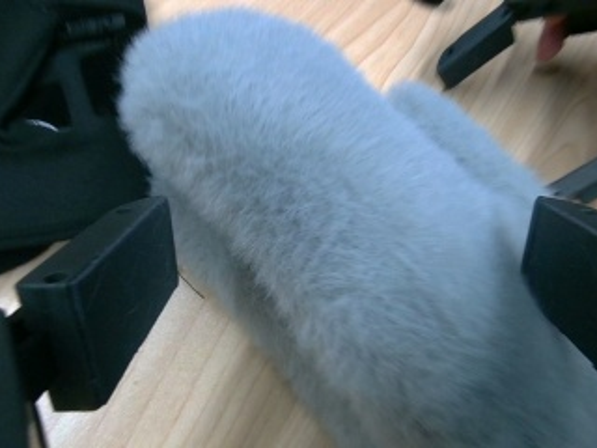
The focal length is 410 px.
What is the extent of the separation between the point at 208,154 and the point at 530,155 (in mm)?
172

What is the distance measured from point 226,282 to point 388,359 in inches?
2.76

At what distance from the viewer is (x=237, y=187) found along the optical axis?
10.0 cm

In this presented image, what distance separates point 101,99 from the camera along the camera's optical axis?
16.2 centimetres

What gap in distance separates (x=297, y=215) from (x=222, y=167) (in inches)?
0.88

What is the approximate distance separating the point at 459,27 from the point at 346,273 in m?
0.21

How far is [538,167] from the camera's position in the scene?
0.20 meters

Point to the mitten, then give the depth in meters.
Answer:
[336, 232], 0.094 meters

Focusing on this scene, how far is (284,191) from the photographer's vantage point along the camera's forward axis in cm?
9.8

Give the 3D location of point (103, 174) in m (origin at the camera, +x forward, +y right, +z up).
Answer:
(0.145, -0.068, 0.017)

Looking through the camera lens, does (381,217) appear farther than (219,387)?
No

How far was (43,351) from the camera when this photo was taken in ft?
0.20

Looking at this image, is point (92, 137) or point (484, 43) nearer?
point (92, 137)

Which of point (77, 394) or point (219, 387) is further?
point (219, 387)

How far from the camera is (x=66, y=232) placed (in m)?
0.14

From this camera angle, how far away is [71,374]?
62 millimetres

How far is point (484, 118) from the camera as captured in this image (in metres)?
0.20

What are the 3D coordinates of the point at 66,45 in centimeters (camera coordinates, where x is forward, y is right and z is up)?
(17.4, -9.7, 7.5)
